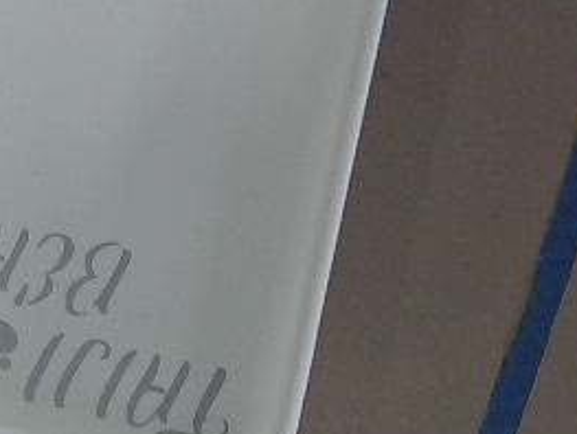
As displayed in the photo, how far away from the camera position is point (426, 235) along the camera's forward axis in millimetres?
296

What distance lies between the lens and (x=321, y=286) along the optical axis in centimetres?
29.3

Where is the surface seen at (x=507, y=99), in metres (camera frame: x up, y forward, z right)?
(0.033, 0.294, 0.061)

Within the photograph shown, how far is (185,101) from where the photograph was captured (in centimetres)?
29.6

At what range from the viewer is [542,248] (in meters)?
0.29

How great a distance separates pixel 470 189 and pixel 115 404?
122mm

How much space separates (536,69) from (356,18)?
0.05 meters

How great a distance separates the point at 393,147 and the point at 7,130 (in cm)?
11.4

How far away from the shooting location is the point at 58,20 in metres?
0.30

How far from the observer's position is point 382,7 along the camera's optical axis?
0.952 feet

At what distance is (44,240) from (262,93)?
78 millimetres

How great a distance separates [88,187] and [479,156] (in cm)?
11.3

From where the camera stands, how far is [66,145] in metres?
0.30

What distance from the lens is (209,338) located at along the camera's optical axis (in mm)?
299

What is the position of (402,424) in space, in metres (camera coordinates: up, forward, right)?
(-0.061, 0.299, 0.033)

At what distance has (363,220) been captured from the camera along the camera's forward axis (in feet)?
0.97

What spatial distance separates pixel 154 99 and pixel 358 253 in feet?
0.24

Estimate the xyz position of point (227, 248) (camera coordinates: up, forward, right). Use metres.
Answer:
(-0.009, 0.297, -0.018)
